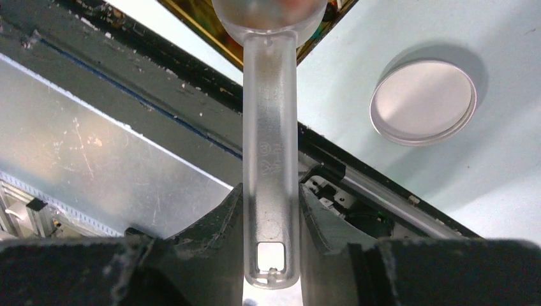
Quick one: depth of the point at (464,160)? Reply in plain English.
Maybe 0.28m.

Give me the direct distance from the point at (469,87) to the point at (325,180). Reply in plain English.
My estimate is 0.17m.

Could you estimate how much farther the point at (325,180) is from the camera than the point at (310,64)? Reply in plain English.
Around 0.08m deeper.

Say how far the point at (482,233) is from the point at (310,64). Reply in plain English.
0.29m or so.

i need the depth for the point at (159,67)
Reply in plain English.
0.31m, roughly.

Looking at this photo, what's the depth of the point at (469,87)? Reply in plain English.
It's about 0.23m away.

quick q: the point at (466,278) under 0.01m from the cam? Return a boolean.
false

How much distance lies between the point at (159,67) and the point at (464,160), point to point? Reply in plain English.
My estimate is 0.34m.

